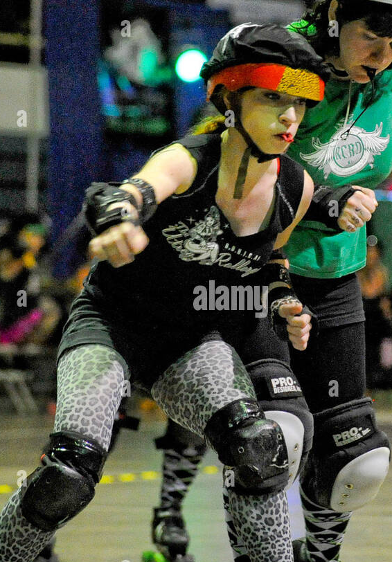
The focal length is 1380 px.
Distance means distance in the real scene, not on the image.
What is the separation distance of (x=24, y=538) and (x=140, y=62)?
10.1 metres

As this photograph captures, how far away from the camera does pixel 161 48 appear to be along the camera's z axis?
41.4 ft

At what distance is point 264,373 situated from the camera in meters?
3.01

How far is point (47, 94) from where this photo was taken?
11898 mm

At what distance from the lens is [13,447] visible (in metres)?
7.95

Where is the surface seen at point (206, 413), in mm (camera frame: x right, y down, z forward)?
(21, 261, 2723)

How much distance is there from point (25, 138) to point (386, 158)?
37.9ft

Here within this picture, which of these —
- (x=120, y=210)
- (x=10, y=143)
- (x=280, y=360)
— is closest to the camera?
(x=120, y=210)

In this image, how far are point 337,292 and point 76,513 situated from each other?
918 mm

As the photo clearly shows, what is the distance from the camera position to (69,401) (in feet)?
8.88

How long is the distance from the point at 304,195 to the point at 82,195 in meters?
8.96

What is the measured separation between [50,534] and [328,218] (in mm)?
895

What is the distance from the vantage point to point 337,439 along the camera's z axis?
126 inches

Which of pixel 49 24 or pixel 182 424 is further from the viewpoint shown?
pixel 49 24

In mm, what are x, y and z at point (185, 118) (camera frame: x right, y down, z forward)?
(-92, -1497, 12851)

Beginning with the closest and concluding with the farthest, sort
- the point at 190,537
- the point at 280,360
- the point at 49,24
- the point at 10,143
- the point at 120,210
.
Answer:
the point at 120,210 < the point at 280,360 < the point at 190,537 < the point at 49,24 < the point at 10,143

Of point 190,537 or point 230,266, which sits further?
point 190,537

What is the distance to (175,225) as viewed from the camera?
282 centimetres

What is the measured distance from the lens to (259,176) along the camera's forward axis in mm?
2859

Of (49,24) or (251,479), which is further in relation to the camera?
(49,24)

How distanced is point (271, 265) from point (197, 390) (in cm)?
40

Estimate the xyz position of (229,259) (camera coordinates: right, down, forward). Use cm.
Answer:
(7, -4, 286)

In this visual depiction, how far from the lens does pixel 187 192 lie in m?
2.81
